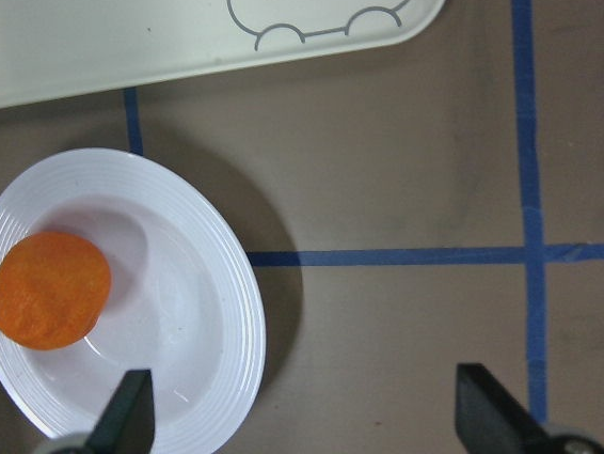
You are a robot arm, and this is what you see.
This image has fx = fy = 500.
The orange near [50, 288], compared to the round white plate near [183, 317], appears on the left side in the image.
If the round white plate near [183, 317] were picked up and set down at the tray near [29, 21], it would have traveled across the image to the left.
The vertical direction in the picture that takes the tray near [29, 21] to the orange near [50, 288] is down.
